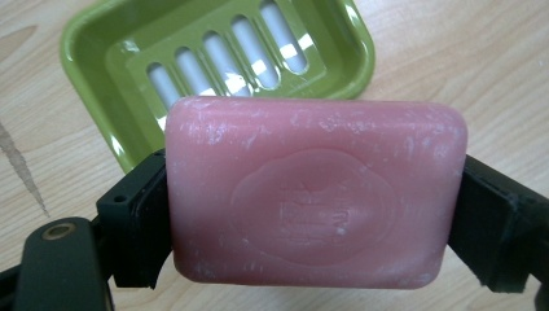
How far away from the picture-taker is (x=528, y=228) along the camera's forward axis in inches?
2.41

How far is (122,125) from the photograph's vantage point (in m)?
0.13

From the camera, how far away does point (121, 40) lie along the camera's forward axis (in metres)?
0.14

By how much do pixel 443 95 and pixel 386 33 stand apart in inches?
1.94

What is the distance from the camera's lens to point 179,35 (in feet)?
0.49

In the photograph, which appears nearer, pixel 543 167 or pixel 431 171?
pixel 431 171

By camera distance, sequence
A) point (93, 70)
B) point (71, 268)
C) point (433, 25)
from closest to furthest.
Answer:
point (71, 268), point (93, 70), point (433, 25)

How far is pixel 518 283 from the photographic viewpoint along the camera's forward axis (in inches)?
2.62

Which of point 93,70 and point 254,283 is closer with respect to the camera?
point 254,283

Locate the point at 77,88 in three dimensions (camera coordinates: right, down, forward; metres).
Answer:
(-0.090, -0.031, 0.127)

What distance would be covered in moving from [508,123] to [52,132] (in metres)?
0.27

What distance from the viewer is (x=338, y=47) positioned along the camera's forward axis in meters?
0.14

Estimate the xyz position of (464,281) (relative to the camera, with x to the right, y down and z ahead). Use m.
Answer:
(0.118, 0.079, 0.174)

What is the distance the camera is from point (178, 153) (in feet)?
0.23

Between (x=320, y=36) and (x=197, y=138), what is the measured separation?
0.11 meters

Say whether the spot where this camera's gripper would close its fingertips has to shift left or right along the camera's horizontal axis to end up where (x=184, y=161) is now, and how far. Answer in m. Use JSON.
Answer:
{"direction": "left", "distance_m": 0.032}

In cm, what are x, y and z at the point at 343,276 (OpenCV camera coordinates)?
(1.9, 3.3, 7.7)

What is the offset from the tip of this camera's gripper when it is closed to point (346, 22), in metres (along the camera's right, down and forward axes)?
(0.023, -0.068, 0.015)

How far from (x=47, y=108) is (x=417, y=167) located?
196mm

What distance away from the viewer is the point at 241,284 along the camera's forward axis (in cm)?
8.0

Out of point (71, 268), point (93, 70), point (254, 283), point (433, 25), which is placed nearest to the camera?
point (71, 268)

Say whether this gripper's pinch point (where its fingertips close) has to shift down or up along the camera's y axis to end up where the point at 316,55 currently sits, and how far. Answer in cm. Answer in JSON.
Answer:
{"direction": "up", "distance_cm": 6.1}

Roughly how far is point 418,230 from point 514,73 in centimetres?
15.0

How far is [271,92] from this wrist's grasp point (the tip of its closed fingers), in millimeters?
58

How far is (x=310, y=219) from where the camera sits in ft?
0.24

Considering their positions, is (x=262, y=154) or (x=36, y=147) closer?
(x=262, y=154)

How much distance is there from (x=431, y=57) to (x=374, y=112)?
0.407 ft
